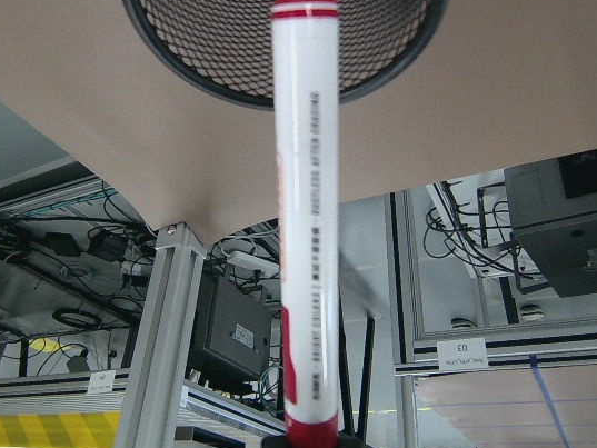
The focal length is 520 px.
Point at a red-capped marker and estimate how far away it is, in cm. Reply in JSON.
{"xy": [305, 9], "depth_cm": 10.4}
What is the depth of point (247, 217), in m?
0.440
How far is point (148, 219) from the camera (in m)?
0.457
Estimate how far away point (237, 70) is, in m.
0.180
